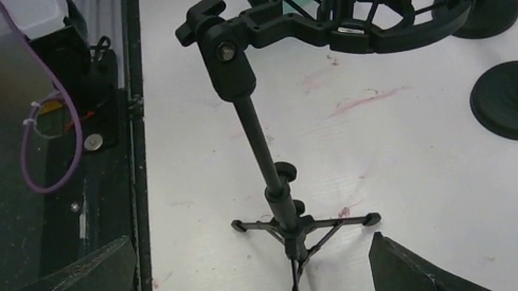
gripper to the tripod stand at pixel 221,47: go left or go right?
left
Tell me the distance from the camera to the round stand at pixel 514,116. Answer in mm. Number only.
464
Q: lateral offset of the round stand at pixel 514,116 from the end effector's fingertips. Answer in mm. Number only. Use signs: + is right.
285
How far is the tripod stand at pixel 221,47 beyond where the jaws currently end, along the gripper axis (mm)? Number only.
84
